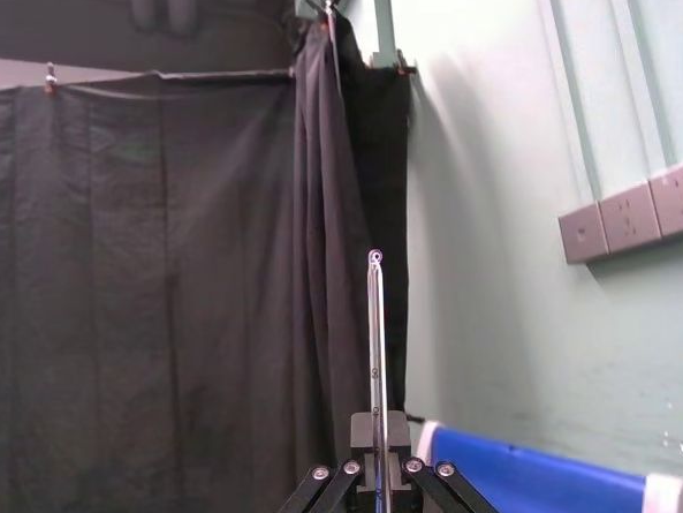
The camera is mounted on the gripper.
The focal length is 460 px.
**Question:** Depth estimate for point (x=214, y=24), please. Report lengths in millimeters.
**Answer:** ~2875 mm

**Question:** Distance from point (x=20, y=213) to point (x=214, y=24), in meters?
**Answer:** ~2.132 m

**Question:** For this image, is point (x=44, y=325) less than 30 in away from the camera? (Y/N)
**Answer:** N

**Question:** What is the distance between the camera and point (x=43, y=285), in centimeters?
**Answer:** ~118.2 cm

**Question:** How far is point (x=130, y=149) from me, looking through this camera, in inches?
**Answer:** ~49.5 in

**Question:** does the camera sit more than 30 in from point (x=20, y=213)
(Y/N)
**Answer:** Y

